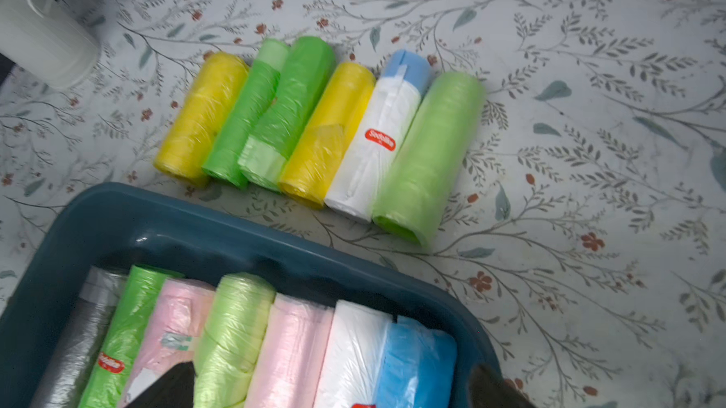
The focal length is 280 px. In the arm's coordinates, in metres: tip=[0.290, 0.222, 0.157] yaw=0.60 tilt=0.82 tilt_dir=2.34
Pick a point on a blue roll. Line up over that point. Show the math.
Blue roll: pixel (416, 386)
Spot straight below the gripper: (361, 355)
Error right in the picture ≈ 0.034 m
Error up in the picture ≈ -0.016 m
Picture right, in the arm's axes = (cos(yaw), sin(yaw)) = (cos(0.60), sin(0.60)) = (0.825, 0.565)
Picture up, in the arm's axes = (-sin(yaw), cos(yaw)) = (-0.565, 0.825)
Move = error right * picture right + error up * picture up = 0.034 * (0.825, 0.565) + (-0.016) * (-0.565, 0.825) = (0.037, 0.006) m
Goal = tip + move = (0.290, 0.222) + (0.037, 0.006) = (0.327, 0.228) m
Distance to move = sqrt(0.037^2 + 0.006^2) = 0.037 m
Lined up before the move (within 0.02 m)? 0.037 >= 0.02, so no
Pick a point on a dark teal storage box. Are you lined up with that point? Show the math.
Dark teal storage box: pixel (206, 220)
Spot straight below the gripper: (361, 355)
Error right in the picture ≈ -0.111 m
Error up in the picture ≈ 0.087 m
Picture right, in the arm's axes = (cos(yaw), sin(yaw)) = (cos(0.60), sin(0.60)) = (0.825, 0.565)
Picture up, in the arm's axes = (-sin(yaw), cos(yaw)) = (-0.565, 0.825)
Move = error right * picture right + error up * picture up = -0.111 * (0.825, 0.565) + 0.087 * (-0.565, 0.825) = (-0.141, 0.009) m
Goal = tip + move = (0.290, 0.222) + (-0.141, 0.009) = (0.149, 0.231) m
Distance to move = sqrt((-0.141)^2 + 0.009^2) = 0.141 m
Lined up (within 0.02 m)? 0.141 >= 0.02, so no
